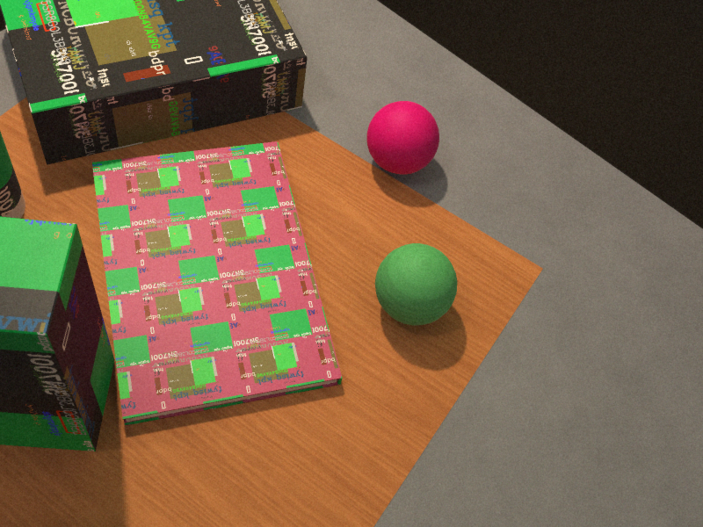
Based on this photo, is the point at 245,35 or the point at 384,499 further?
the point at 245,35

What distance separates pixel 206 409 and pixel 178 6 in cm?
32.1

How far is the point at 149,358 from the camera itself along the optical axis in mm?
518

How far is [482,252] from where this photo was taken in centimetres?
61.1

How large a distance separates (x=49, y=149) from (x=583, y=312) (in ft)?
1.354

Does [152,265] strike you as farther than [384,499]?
Yes

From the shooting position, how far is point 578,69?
855mm

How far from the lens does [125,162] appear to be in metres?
0.599

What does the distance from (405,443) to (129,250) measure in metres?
0.231

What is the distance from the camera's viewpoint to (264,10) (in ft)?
2.102

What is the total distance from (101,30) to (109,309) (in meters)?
0.218

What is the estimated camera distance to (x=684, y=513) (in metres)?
0.520

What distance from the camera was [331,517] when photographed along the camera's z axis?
19.27 inches

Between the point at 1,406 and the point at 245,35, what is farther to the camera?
the point at 245,35

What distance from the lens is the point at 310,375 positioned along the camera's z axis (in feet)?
1.725

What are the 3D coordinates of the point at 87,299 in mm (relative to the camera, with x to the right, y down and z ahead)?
(-143, 20, 433)

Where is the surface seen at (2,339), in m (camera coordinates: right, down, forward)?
(-0.160, 0.035, 0.367)
